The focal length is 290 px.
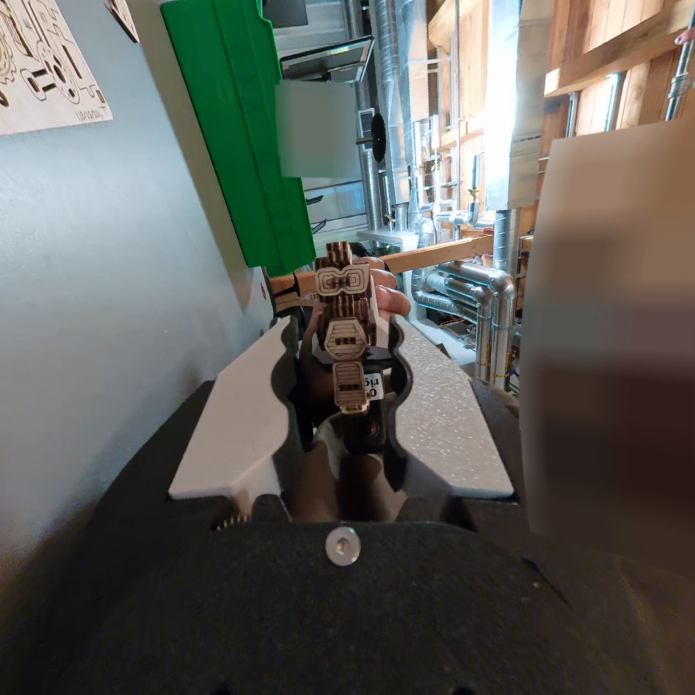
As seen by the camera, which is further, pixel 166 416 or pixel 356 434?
pixel 356 434

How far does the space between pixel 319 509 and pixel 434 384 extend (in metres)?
0.174

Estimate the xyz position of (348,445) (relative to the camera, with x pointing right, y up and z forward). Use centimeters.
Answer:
(0.1, -9.3, 27.5)

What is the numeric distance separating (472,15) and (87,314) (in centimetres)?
501.1

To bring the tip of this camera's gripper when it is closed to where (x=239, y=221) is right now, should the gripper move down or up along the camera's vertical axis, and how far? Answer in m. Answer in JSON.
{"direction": "up", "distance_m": 0.156}

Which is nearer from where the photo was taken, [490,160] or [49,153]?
[49,153]

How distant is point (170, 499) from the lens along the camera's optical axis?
6.1 centimetres

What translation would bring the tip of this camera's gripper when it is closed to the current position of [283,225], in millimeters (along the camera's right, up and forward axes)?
(-89, 154, 250)

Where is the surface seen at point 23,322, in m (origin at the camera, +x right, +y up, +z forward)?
(-0.080, 0.006, 0.072)

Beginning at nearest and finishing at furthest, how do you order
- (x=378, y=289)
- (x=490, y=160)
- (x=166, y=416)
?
1. (x=166, y=416)
2. (x=378, y=289)
3. (x=490, y=160)

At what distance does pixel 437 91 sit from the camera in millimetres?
4034

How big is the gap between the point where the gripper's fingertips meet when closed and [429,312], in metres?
4.693

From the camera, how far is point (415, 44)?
3.672m

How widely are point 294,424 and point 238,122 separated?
0.398m

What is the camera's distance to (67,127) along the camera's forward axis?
0.105 m

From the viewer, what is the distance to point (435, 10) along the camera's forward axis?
3.718 m

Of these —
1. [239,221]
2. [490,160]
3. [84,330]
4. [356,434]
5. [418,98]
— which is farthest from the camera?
[418,98]

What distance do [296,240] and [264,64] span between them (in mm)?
182

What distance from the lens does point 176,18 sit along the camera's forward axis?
288 mm

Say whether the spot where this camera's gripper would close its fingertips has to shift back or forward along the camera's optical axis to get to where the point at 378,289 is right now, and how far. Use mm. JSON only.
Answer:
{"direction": "forward", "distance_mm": 76}

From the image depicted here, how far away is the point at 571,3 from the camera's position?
2.362 metres

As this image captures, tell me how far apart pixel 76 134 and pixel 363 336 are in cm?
13.5

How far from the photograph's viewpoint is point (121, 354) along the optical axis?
0.105 m

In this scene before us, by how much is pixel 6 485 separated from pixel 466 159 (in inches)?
178.06

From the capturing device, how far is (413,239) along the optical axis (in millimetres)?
4297

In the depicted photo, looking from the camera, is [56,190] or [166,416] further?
[166,416]

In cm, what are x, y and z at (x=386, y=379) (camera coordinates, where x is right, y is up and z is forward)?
(5.1, -4.2, 38.1)
